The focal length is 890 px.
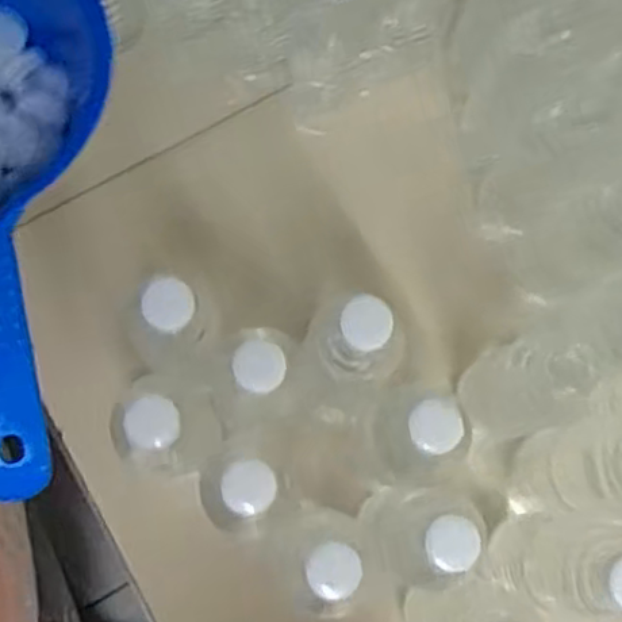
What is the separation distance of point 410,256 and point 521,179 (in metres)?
0.107

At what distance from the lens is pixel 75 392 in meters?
0.645

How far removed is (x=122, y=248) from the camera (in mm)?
657

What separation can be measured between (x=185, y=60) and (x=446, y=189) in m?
0.219

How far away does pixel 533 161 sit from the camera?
625 millimetres

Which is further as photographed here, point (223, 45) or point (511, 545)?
point (223, 45)

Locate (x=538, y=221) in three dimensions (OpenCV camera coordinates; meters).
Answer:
(0.157, -0.063, 0.624)

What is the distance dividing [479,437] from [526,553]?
0.095m

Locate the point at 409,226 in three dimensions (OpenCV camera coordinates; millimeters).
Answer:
(75, -66, 690)

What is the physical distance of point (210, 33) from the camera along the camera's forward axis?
650mm

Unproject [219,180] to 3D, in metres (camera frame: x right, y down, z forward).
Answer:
(-0.071, -0.102, 0.686)

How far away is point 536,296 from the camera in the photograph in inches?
25.73

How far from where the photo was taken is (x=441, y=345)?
690 mm

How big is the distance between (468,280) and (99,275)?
27.5cm

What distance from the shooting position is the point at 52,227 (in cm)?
65.1

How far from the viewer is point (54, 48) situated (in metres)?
0.486

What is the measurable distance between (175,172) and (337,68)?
144 mm

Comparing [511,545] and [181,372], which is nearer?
[511,545]

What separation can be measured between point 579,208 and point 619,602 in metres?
0.259

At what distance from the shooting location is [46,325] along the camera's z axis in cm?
64.4

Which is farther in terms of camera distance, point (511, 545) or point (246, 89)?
point (246, 89)
